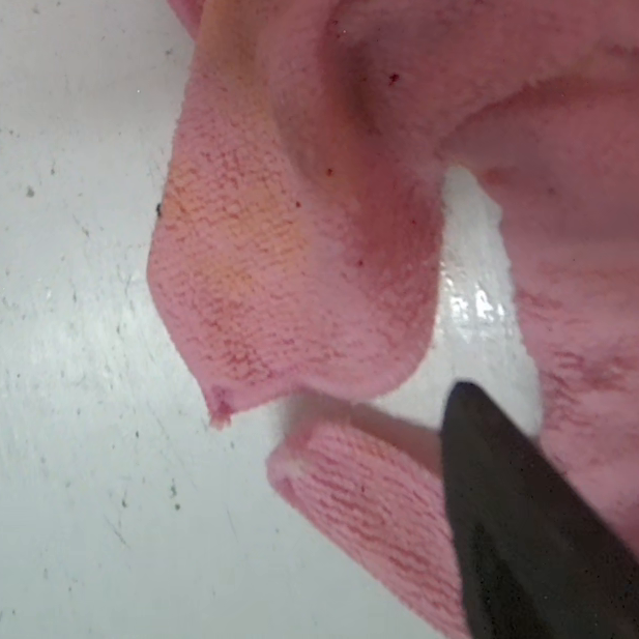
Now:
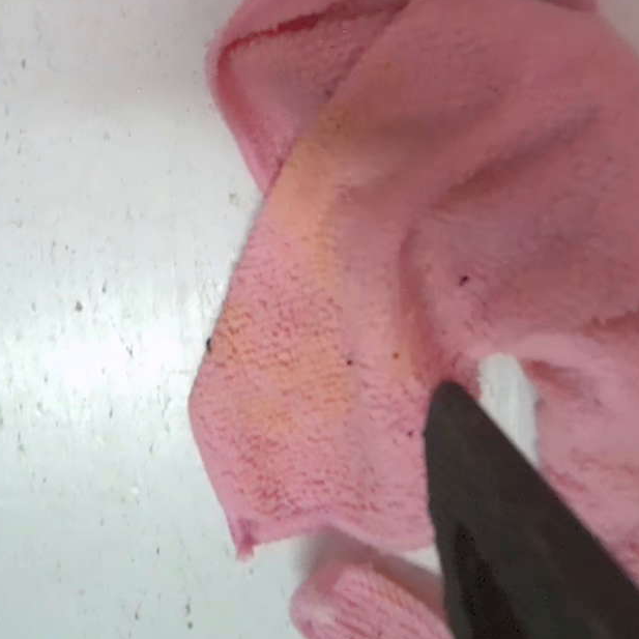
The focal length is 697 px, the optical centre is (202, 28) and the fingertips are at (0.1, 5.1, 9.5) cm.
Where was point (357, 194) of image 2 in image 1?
[278, 10]
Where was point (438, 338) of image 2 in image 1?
[377, 153]
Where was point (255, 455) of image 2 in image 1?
[219, 318]
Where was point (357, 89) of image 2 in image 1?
out of view
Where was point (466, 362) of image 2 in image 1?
[416, 182]
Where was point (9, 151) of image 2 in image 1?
out of view
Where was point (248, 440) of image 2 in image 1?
[209, 304]
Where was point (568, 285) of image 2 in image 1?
[506, 65]
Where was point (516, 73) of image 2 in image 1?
out of view
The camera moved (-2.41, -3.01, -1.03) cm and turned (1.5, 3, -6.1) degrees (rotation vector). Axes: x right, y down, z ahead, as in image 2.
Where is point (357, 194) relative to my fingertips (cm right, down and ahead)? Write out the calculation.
Same point in image 1: (278, 10)
Lens distortion: small
With the camera's turn undone = (278, 10) rotated by (-1.5, -3, 6.1) degrees = (242, 34)
Shift in y = 34 - 194 = -160 px
Pixels from centre = 34 - 28 = 6 px
Depth = (focal length · move down - pixels from centre · move ahead) / shift = (697 · (-3.01) - 6 · (-1.03)) / (-160) = (-2097.97 - (-6.18)) / (-160) = -2091.79 / (-160) = 13.1 cm
Right of the camera ≈ 2.9 cm
Down from the camera ≈ 2.9 cm
From the fingertips = (right, down, depth) - fingertips = (2.9, 2.9, 13.1) - (0.1, 5.1, 9.5) = (2.8, -2.2, 3.6) cm
Between the fingers? no
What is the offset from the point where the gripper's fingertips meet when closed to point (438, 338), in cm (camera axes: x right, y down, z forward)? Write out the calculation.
Same point in image 1: (377, 153)
Lens distortion: small, but non-square pixels can throw off triangulation
Depth by eye ≈ 13.9 cm
Right of the camera ≈ 4.7 cm
Down from the camera ≈ 5.8 cm
From the fingertips = (right, down, depth) - fingertips = (4.7, 5.8, 13.9) - (0.1, 5.1, 9.5) = (4.6, 0.7, 4.4) cm
Between the fingers? no
